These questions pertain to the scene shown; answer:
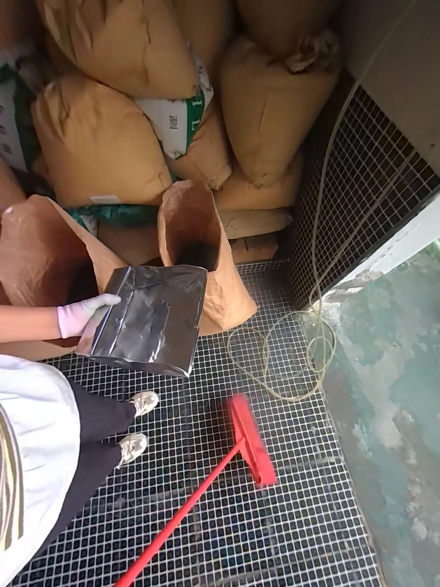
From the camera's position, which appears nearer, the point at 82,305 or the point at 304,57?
the point at 82,305

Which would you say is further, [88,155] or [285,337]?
[285,337]

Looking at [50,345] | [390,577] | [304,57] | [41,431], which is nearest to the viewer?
[41,431]

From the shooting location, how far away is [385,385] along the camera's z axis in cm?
110.3

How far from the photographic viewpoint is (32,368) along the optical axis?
0.381 meters

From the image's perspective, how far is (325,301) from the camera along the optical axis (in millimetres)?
1119

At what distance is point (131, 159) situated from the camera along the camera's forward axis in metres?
0.722

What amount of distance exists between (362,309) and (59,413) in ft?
4.749

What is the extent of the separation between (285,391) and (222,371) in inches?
13.22

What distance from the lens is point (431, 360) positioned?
47.08 inches

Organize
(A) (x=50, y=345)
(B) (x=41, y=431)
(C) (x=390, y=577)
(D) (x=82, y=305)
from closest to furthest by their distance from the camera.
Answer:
(B) (x=41, y=431) → (D) (x=82, y=305) → (A) (x=50, y=345) → (C) (x=390, y=577)

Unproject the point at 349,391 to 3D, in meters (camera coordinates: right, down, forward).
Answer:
(0.672, 0.510, 1.115)

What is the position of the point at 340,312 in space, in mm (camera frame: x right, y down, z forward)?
(703, 113, 1257)

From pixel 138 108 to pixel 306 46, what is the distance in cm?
52.2

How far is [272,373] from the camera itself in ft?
3.699

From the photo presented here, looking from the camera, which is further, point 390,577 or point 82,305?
point 390,577

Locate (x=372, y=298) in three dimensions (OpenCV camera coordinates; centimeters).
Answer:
(96.1, 3.2, 135.3)

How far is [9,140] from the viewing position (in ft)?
2.681

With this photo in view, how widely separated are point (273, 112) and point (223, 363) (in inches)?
42.79

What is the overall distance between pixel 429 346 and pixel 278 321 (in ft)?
2.824

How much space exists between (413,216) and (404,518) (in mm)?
1217

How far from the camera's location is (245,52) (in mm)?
680

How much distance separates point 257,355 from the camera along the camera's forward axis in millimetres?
1169
